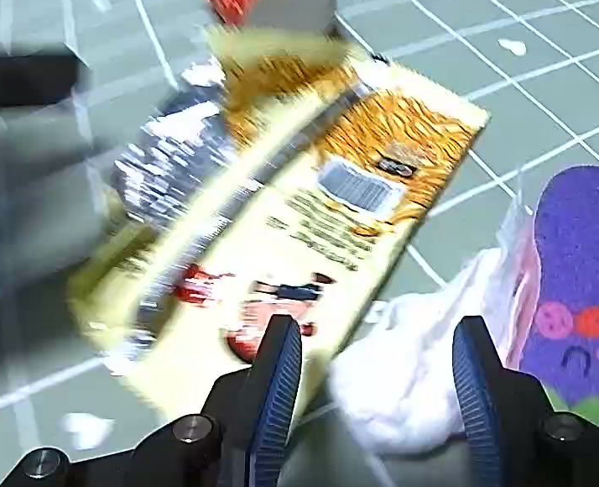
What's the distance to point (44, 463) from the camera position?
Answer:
7.5 cm
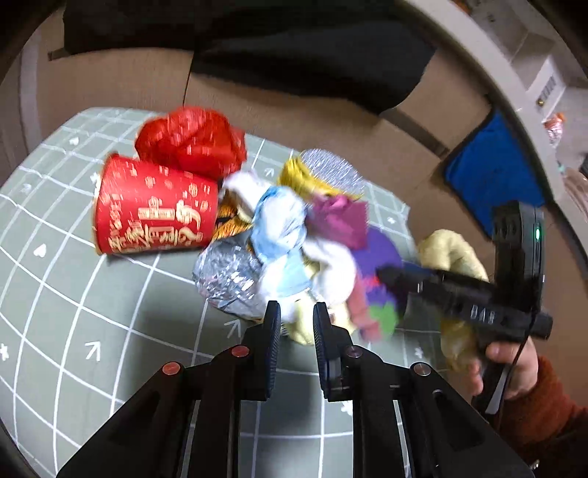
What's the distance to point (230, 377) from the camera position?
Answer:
6.2 cm
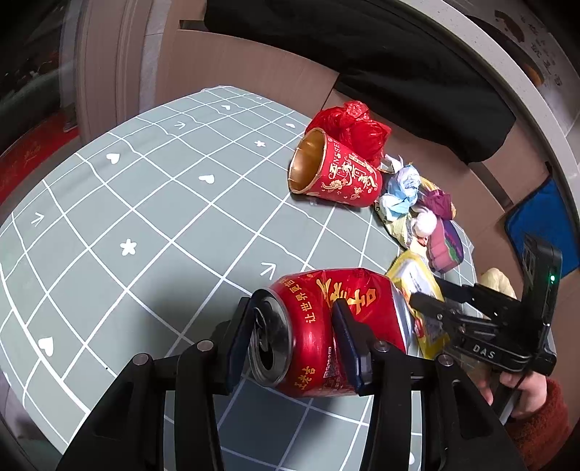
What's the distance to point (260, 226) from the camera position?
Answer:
18.4 cm
